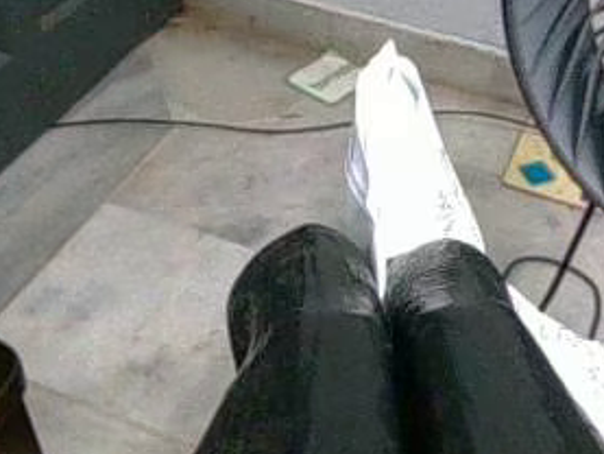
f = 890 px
From where this photo was taken, how far away is the point at [417, 409] in centimetres? Reply in plain English. The point at [417, 409] sits 7.0 centimeters from the camera.
Distance from camera: which is greater, the point at [3, 169] or the point at [435, 142]? Reply in plain English. As for the point at [3, 169] and the point at [435, 142], the farther away is the point at [3, 169].
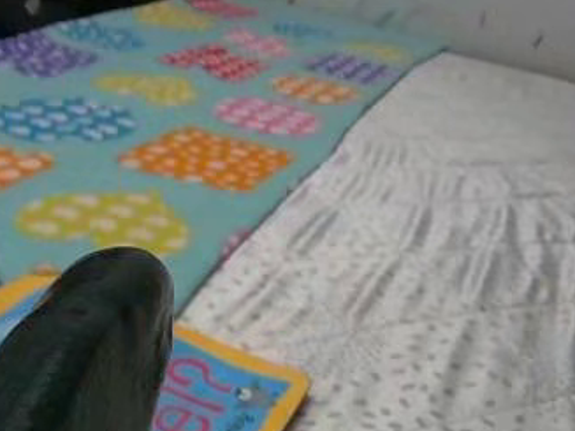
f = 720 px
From where this photo was taken, how far away is the point at [551, 375] in centimetres? Reply in plain English. The point at [551, 375] sits 43.7 centimeters from the camera.
Distance from camera: which is greater, the point at [174, 87] or the point at [336, 215]? Reply in plain English. As for the point at [174, 87] and the point at [336, 215], the farther away is the point at [174, 87].
